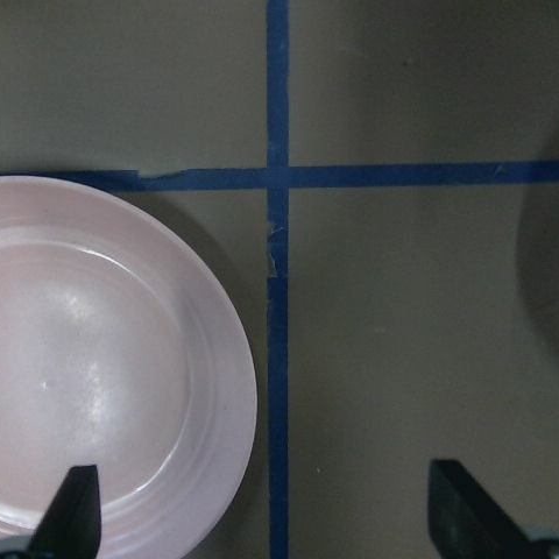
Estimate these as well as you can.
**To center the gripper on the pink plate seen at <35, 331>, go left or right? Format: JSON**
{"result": "left"}

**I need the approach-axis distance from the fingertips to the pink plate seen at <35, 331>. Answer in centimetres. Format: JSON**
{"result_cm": 9.1}

